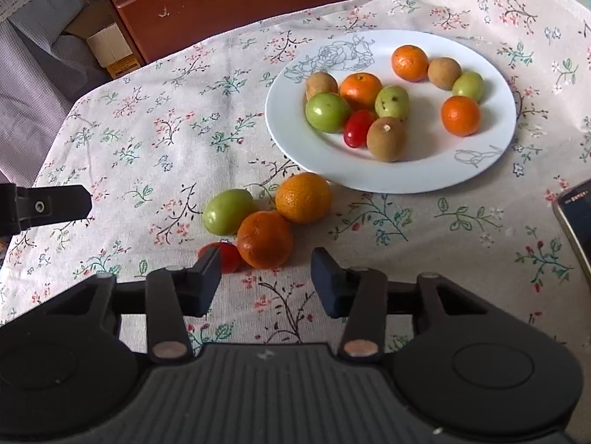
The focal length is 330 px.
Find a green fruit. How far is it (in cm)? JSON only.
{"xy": [224, 214], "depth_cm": 19.8}
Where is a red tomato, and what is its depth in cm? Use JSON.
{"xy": [357, 125], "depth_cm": 21.2}
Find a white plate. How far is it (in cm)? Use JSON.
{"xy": [438, 158], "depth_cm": 18.8}
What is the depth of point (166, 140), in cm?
30.0
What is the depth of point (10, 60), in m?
0.423
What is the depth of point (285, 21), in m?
0.373
